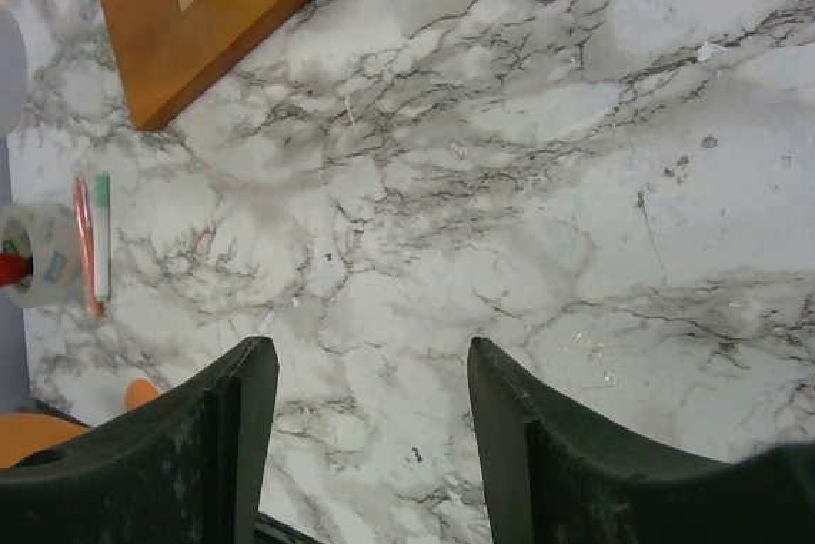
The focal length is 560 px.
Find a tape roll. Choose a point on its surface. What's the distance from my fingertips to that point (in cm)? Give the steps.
Where the fingertips would meet: at (369, 351), depth ≈ 14.9 cm
Tape roll: at (39, 232), depth ≈ 54.2 cm
Ahead = object depth - fingertip depth = 54.2 - 14.9 = 39.3 cm
Right of the fingertips ≈ -33.8 cm
Down from the fingertips ≈ -6.5 cm
Straight-line distance = √(ahead² + right² + down²) = √(39.3² + (-33.8)² + (-6.5)²) = 52.2 cm
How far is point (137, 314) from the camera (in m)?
0.52
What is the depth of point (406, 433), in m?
0.35
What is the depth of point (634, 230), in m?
0.25
